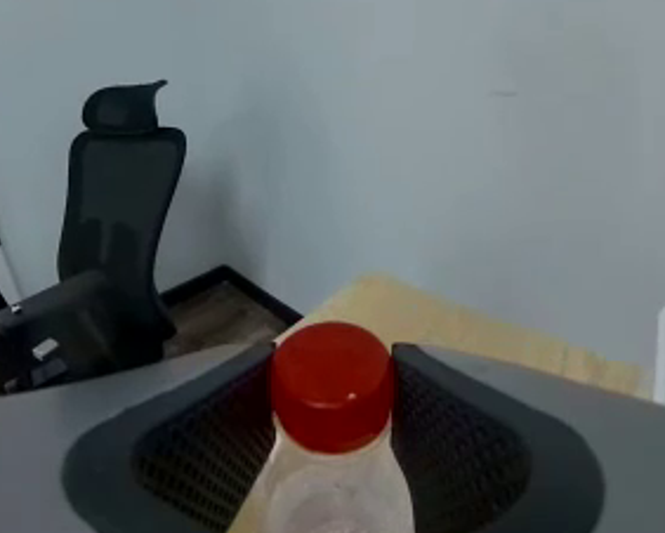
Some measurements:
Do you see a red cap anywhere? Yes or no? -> yes
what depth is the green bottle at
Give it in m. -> not in view
